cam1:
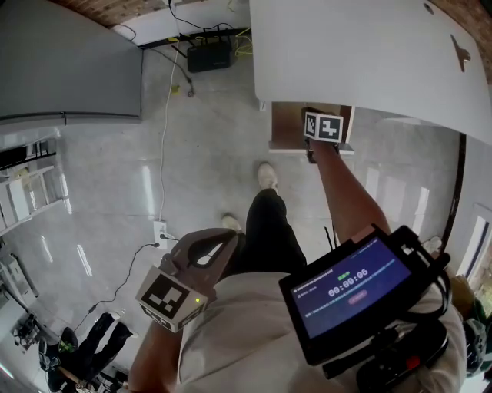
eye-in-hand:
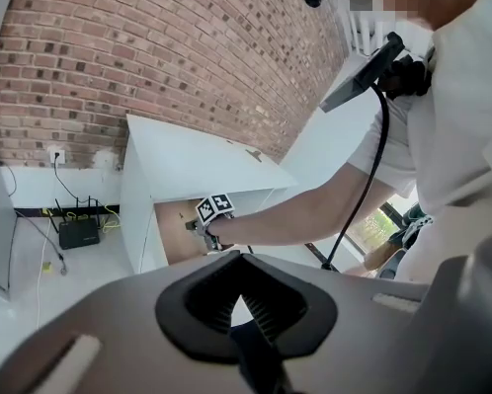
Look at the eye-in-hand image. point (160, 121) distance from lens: 0.75 m
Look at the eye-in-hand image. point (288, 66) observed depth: 1.01 m
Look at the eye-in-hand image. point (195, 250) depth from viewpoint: 0.62 m
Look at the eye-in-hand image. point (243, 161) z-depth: 0.96 m
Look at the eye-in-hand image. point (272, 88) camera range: 1.09 m
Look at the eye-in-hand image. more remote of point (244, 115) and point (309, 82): point (309, 82)
